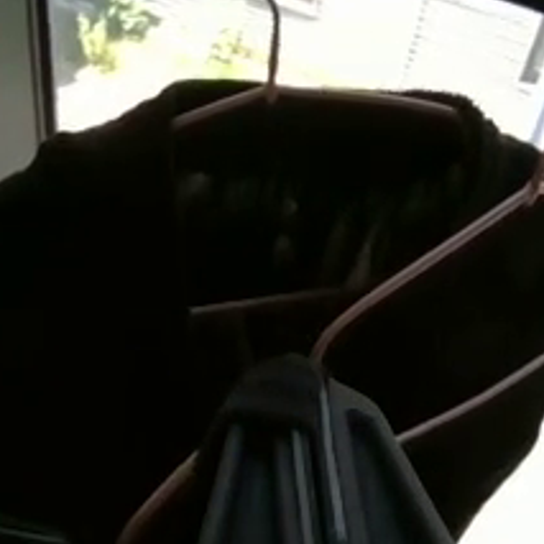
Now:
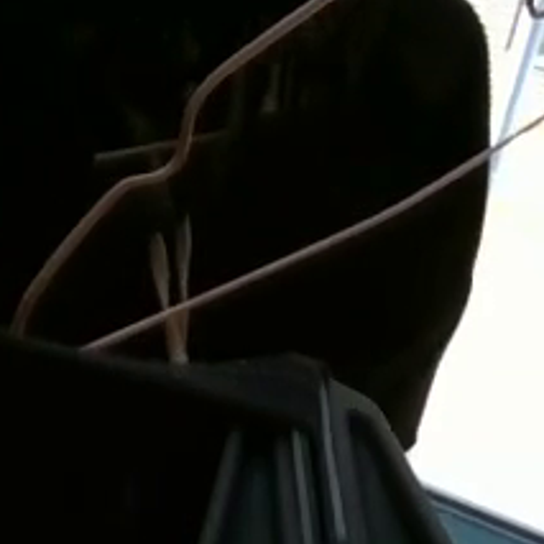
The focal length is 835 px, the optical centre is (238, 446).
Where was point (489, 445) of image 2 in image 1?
[504, 523]
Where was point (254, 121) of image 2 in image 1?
[350, 279]
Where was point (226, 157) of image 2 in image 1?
[318, 311]
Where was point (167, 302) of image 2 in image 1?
hidden
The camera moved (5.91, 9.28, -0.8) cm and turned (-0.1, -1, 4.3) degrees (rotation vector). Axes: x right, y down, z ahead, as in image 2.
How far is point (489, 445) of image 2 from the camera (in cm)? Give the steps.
In image 1: (504, 523)
Lens distortion: small
With the camera's turn undone = (504, 523) rotated by (0.1, 1, -4.3) degrees = (525, 501)
Disparity in y = 501 - 445 = 56 px
Pixels from centre = 501 - 446 = 55 px
Depth = (focal length × move down - pixels from centre × move ahead) / disparity = (835 × 9.28 - 55 × (-0.8)) / 56 = (7748.8 - (-44)) / 56 = 7792.8 / 56 = 139.2 cm
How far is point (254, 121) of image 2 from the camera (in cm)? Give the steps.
In image 1: (350, 279)
Lens distortion: small
With the camera's turn undone = (350, 279) rotated by (0.1, 1, -4.3) degrees = (352, 269)
Disparity in y = 269 - 121 = 148 px
Pixels from centre = 269 - 446 = -177 px
Depth = (focal length × move down - pixels from centre × move ahead) / disparity = (835 × 9.28 - (-177) × (-0.8)) / 148 = (7748.8 - 141.6) / 148 = 7607.2 / 148 = 51.4 cm
